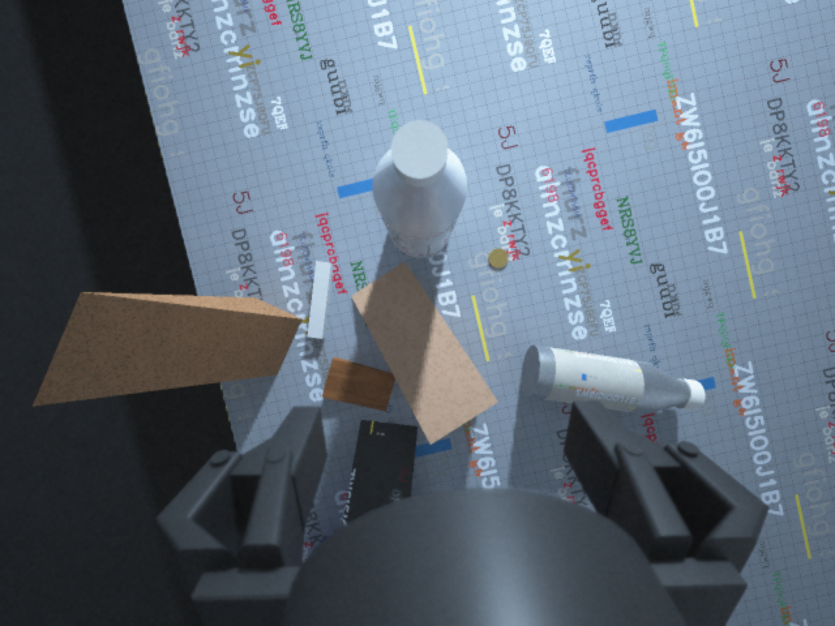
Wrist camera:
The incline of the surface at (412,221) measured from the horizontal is 63°.
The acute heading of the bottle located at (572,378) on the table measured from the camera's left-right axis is 9°.
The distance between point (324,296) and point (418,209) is 18.3 centimeters.
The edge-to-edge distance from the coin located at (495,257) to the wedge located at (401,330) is 7.5 centimeters.
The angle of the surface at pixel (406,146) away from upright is 90°.
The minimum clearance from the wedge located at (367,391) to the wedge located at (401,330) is 0.5 centimeters.
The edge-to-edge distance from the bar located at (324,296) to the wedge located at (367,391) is 2.4 centimeters.
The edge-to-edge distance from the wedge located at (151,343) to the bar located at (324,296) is 1.1 centimeters.
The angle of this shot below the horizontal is 88°.
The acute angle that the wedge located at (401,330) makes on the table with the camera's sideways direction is 57°.
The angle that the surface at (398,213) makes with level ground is 63°.
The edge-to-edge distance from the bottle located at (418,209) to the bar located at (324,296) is 6.8 centimeters.
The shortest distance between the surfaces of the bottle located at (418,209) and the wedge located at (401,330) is 0.6 centimeters.
